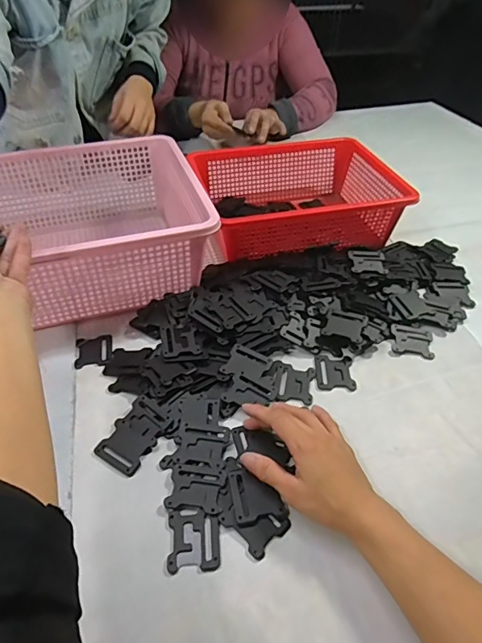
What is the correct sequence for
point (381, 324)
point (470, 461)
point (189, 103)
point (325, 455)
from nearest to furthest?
point (325, 455) < point (470, 461) < point (381, 324) < point (189, 103)

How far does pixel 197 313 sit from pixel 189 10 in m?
1.00

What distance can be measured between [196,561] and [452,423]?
293mm

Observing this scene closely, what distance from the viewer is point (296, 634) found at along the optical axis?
340 mm

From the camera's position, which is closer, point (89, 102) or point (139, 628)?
point (139, 628)

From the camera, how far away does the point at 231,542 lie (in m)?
0.39

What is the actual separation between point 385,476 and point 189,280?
339 millimetres

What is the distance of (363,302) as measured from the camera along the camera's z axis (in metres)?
0.59

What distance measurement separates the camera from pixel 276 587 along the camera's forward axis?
364mm

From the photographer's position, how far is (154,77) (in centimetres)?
95.1

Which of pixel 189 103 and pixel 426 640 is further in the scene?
pixel 189 103

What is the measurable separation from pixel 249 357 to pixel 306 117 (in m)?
0.79

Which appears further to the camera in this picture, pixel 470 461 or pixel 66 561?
pixel 470 461

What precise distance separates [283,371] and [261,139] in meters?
0.61

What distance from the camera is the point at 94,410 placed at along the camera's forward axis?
0.50m

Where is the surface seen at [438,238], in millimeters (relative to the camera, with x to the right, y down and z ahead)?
(327, -136, 754)

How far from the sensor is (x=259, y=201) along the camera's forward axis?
840 millimetres

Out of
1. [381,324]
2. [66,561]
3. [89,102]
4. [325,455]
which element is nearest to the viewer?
[66,561]

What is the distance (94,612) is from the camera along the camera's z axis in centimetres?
35.0

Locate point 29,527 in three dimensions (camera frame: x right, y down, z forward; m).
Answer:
(-0.109, 0.106, 0.236)

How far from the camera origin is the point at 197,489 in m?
0.42

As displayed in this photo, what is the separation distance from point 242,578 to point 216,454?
0.11 m

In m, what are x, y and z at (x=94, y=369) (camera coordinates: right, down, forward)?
(-0.173, 0.057, 0.542)
